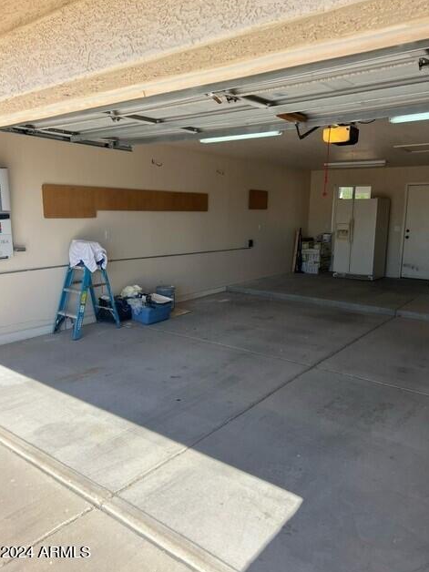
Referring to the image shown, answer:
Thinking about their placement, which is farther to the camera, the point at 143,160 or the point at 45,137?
the point at 143,160

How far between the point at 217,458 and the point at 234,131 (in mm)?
3245

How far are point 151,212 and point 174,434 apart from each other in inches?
166

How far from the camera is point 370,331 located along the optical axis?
5.50 m

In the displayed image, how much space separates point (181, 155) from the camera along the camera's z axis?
22.5 ft

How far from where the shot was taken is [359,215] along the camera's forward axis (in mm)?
9317

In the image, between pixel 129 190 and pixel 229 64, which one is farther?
pixel 129 190

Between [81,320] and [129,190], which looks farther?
[129,190]

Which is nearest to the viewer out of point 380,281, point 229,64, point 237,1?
point 237,1

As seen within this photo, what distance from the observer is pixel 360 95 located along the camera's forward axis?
3.09m

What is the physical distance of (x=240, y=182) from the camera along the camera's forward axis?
8.17 metres

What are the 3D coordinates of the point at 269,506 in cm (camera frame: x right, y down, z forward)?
(29, 116, 224)

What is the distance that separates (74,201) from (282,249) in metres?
5.57

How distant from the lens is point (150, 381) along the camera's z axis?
12.8ft

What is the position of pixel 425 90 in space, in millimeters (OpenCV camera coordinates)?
(1484, -1372, 2998)

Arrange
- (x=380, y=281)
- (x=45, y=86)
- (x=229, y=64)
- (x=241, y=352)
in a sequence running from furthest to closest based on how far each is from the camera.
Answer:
(x=380, y=281) → (x=241, y=352) → (x=45, y=86) → (x=229, y=64)

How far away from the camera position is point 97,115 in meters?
3.82

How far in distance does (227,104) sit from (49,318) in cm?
349

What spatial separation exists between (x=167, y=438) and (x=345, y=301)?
4759 millimetres

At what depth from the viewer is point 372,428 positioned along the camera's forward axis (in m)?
3.06

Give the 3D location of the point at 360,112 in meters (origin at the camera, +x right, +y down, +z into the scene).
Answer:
(1.25, -1.48, 3.65)

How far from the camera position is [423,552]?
6.36 ft

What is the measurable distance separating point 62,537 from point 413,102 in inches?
147
